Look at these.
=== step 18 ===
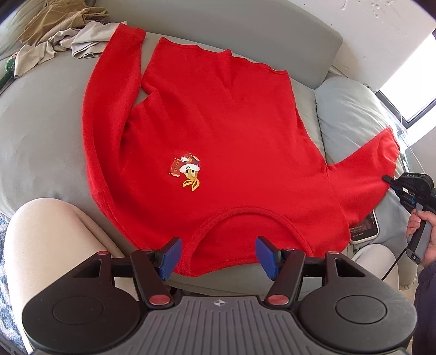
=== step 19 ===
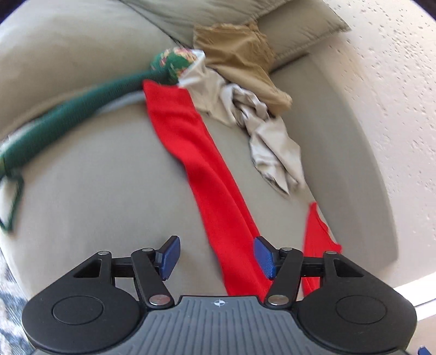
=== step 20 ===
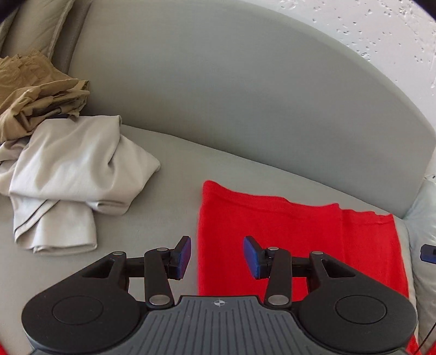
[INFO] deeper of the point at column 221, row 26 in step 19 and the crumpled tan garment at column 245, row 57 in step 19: crumpled tan garment at column 245, row 57 in step 19
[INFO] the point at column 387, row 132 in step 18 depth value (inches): 17.2
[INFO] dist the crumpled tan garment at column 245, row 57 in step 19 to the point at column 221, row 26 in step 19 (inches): 3.6
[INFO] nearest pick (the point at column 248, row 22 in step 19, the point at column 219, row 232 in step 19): point at column 219, row 232 in step 19
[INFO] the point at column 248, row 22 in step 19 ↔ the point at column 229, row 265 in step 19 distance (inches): 19.7
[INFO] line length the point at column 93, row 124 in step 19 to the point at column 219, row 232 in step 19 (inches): 6.6
